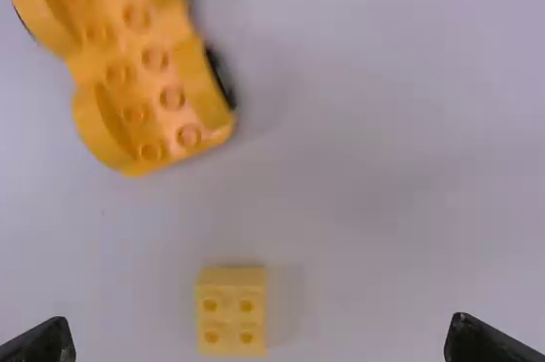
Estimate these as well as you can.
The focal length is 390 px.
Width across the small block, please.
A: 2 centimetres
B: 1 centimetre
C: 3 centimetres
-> C
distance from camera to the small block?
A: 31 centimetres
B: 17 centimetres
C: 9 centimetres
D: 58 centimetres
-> B
